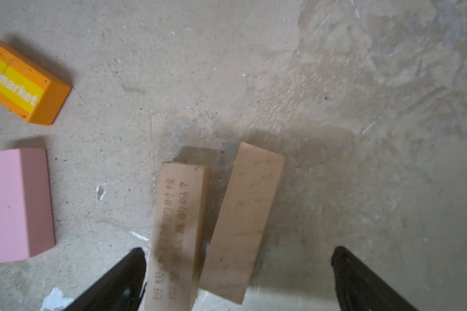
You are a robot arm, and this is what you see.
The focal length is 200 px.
Should the TCP slide left or right to align with the orange block at (20,81)? Reply in plain English.
Answer:
That's left.
Where does the pink block at (14,186) sit laterally compared with the fingertips in centimetres? Reply in plain English.
Answer:
12.7 cm to the left.
What is the fingertip distance to the plain tan plank at (233,249) in centimetres? Reply in plain English.
Answer:
approx 0.8 cm
From the tips of the fingers, how far forward along the approach axis is the orange block at (20,81) in centimetres? Reply in plain English.
Answer:
5.8 cm forward.
How far past the fingertips, in the pointing direction, is the pink block at (14,186) in centimetres? Reply in plain English.
Answer:
Roughly 3.0 cm ahead of the tips.
